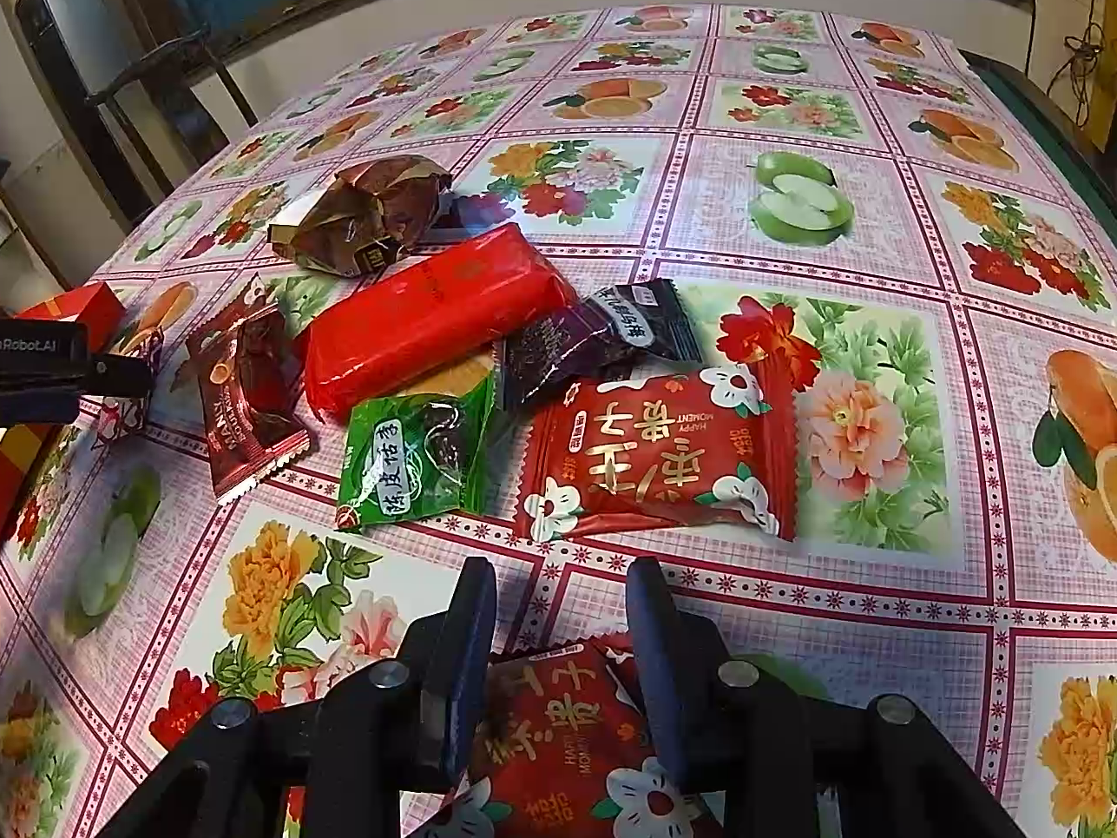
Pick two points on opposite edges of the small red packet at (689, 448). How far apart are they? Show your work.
Physical size: about 7.5 cm
Edges: (527, 451), (796, 447)
Size in pixels = sqrt((796 - 527)^2 + (451 - 447)^2) = 269 px
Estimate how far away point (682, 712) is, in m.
0.070
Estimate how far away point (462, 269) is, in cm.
19.5
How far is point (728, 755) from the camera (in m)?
0.062
